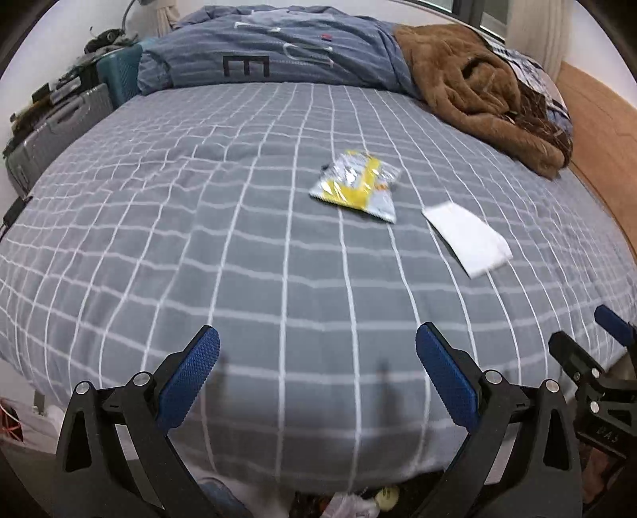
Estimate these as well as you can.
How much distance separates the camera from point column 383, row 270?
19.9 centimetres

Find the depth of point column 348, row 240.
21.9 centimetres

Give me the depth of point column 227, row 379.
13.2 centimetres

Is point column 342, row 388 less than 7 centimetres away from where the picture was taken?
No

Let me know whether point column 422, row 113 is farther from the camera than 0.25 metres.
Yes

